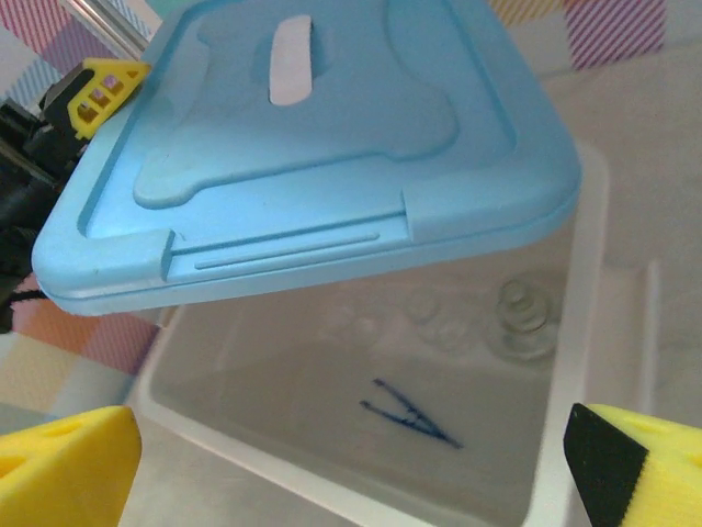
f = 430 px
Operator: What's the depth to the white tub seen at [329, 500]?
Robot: Approx. 226 millimetres.
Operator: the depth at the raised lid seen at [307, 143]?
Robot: Approx. 203 millimetres.
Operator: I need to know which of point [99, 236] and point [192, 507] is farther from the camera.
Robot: Point [192, 507].
